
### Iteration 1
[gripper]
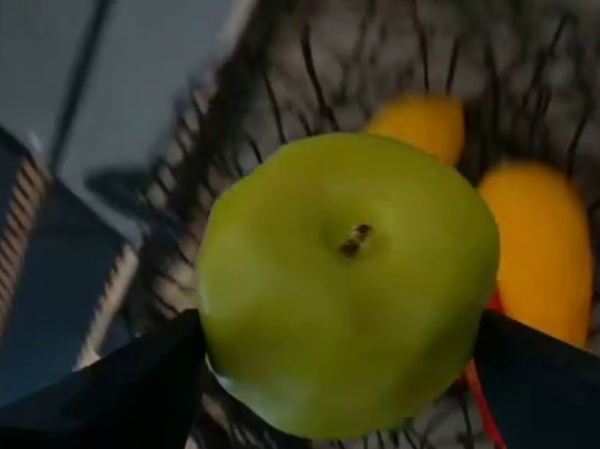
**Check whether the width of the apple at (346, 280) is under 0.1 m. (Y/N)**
Y


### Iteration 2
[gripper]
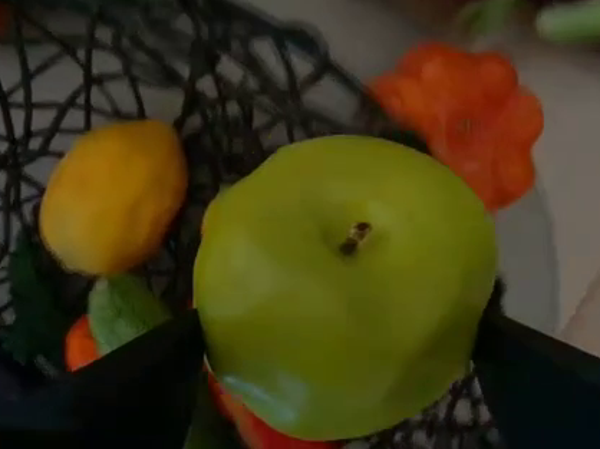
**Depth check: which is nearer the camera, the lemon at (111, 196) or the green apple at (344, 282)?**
The green apple

